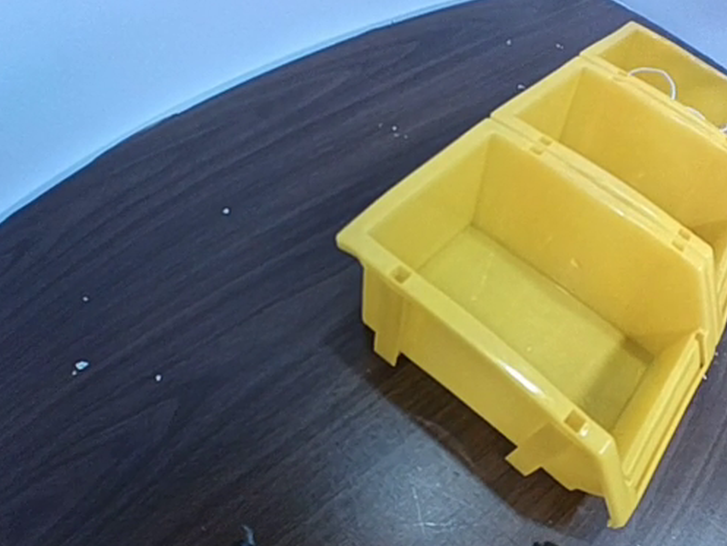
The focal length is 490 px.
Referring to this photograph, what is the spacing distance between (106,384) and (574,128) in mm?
362

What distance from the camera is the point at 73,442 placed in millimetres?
233

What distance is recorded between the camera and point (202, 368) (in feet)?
0.85

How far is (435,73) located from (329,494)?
35.9cm

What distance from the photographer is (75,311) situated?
0.925ft

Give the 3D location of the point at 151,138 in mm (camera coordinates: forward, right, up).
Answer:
(375, -176, 113)

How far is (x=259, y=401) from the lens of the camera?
0.25m

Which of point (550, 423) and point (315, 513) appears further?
point (315, 513)

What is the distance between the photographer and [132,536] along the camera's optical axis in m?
0.21

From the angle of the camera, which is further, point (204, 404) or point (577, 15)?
point (577, 15)

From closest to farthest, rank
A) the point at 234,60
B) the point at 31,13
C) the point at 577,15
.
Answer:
the point at 31,13
the point at 234,60
the point at 577,15

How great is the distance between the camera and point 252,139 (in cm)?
36.7

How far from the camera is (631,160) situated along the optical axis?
0.32 m

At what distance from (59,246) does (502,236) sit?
0.31 meters

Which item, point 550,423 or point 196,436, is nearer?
point 550,423

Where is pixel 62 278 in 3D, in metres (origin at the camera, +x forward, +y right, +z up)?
(0.297, -0.207, 0.000)

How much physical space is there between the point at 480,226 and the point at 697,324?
0.474 ft

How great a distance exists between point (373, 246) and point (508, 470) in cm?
13.0

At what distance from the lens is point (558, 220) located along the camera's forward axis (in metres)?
0.25

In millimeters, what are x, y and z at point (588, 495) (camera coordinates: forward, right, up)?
(215, 115, -112)

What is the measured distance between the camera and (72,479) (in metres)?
0.22

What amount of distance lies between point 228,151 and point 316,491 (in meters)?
0.26

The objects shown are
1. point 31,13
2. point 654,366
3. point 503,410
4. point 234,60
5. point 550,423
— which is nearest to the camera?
point 550,423
